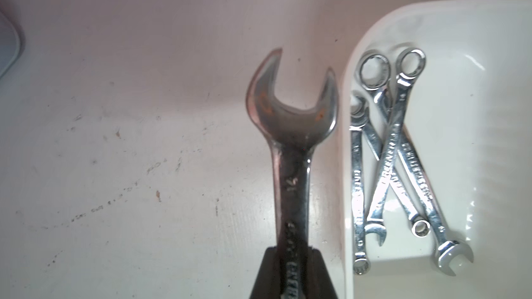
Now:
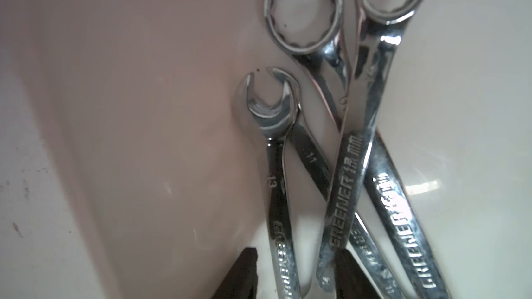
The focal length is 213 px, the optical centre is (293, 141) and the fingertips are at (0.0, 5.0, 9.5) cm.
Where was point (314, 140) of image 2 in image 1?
[374, 129]
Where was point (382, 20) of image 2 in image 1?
[405, 77]
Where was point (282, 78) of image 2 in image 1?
[363, 100]
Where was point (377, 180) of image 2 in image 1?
[403, 147]
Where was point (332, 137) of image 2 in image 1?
[383, 126]
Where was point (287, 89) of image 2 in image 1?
[366, 105]
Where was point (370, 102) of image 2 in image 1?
[401, 111]
